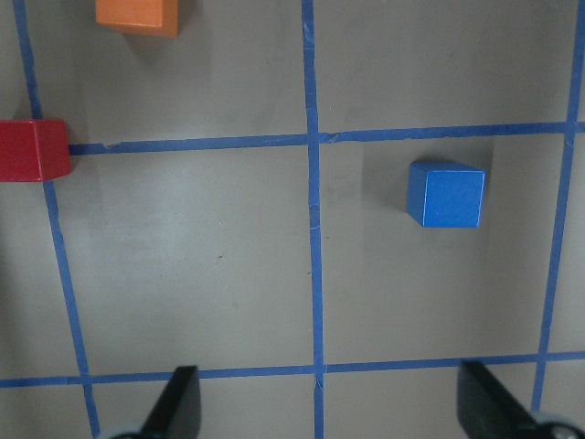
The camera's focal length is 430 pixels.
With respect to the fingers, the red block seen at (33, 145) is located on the left.
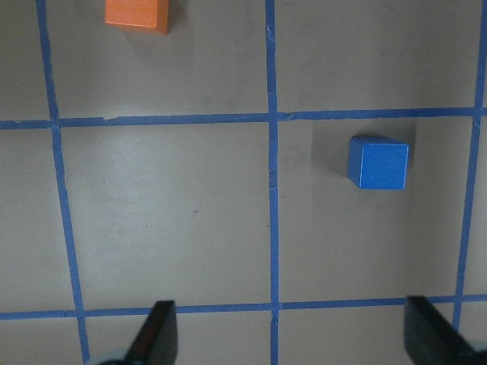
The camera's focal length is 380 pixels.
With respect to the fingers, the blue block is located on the right.
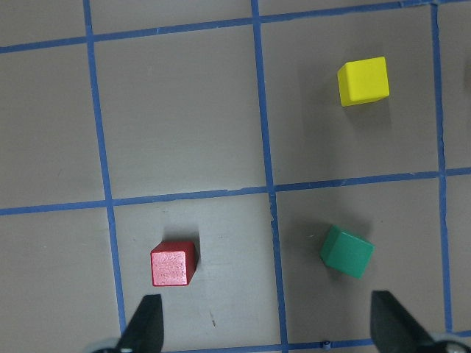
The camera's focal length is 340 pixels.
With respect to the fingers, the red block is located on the left.
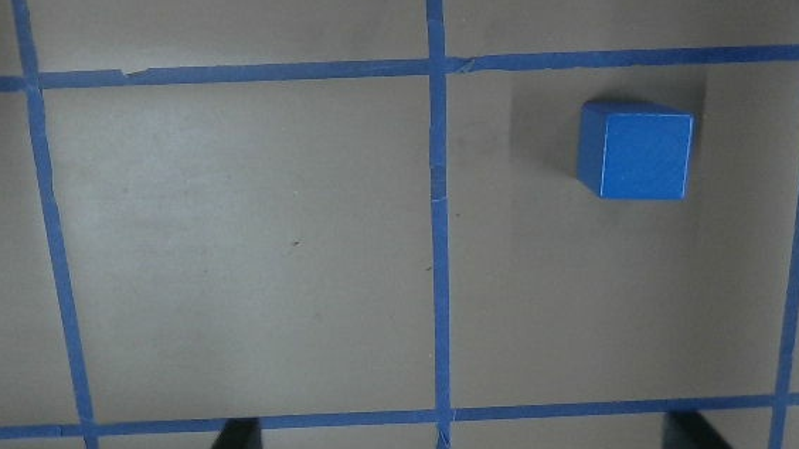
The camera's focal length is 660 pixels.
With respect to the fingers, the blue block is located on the right.
